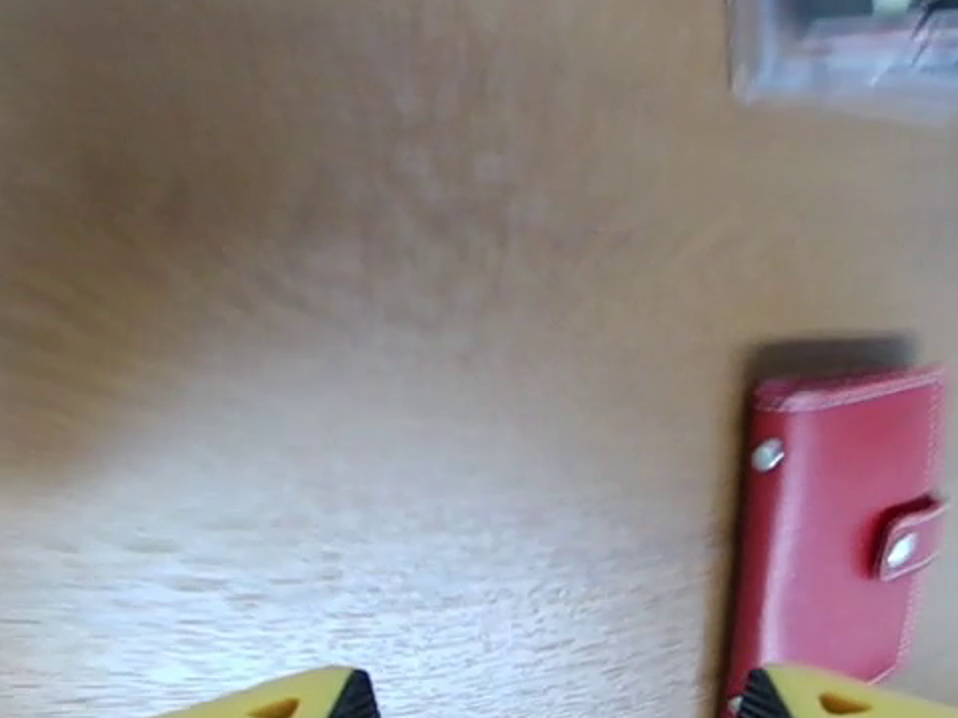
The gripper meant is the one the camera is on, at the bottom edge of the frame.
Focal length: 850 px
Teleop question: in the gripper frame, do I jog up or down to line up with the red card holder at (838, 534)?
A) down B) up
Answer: A
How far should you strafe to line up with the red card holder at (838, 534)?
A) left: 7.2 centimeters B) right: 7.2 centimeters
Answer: B
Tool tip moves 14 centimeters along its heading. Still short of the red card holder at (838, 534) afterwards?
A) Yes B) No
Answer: B
